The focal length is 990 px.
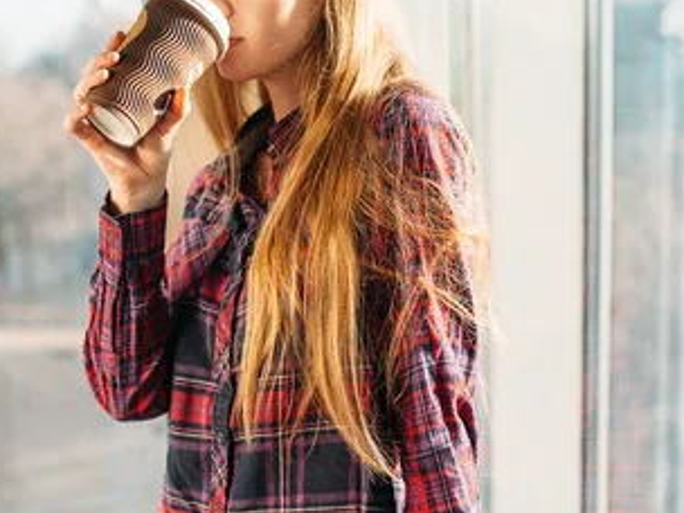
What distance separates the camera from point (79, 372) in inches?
79.4

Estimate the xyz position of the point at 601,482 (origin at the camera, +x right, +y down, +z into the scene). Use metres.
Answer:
(0.32, 0.29, 1.27)

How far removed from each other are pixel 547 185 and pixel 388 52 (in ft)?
1.53

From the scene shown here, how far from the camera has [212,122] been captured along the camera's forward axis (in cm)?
100

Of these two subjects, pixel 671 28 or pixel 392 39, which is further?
pixel 671 28

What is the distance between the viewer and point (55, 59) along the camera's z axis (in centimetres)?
180

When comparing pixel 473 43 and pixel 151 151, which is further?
pixel 473 43

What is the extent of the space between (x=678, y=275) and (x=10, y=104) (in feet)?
4.13

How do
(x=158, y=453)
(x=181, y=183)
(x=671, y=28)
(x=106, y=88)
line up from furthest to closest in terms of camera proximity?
1. (x=158, y=453)
2. (x=181, y=183)
3. (x=671, y=28)
4. (x=106, y=88)

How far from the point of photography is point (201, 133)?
1.38 m

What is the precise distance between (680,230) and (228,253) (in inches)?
22.0

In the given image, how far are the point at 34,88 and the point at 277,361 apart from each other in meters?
1.24

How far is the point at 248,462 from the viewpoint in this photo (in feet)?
2.61

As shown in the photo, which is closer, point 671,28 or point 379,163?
point 379,163

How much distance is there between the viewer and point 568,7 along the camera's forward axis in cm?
125

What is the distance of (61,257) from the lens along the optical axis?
1.97m

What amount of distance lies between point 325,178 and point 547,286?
56 cm

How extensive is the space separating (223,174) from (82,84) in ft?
0.57

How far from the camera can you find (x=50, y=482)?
2037mm

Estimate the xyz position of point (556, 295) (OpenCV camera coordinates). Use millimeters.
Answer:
(266, 51, 1276)

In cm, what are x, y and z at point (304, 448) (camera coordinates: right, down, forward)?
(-3, 15, 79)

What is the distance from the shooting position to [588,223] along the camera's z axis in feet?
4.13

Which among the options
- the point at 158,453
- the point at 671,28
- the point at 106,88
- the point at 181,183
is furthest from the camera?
the point at 158,453
